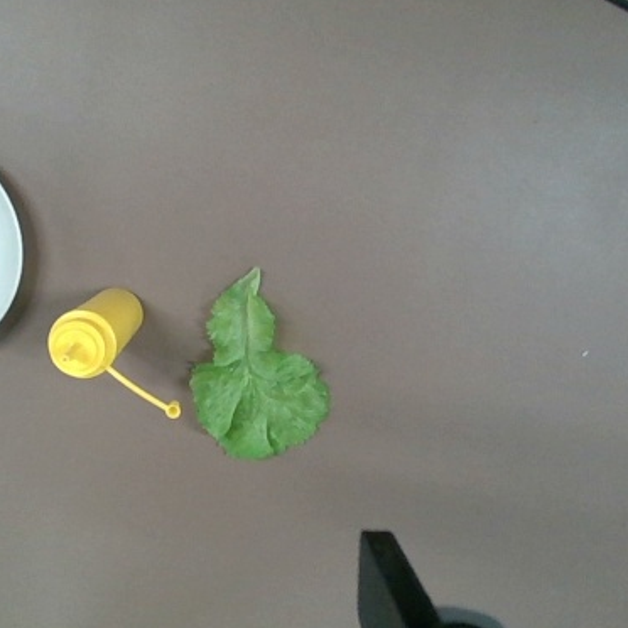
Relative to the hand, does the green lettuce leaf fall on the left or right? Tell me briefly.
Right, as far as I can tell.
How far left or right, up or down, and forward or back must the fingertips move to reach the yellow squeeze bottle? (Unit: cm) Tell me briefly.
The yellow squeeze bottle is 7.3cm left, 0.8cm up and 27.3cm forward.
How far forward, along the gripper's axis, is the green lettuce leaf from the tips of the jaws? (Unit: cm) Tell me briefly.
Close to 40.9cm.
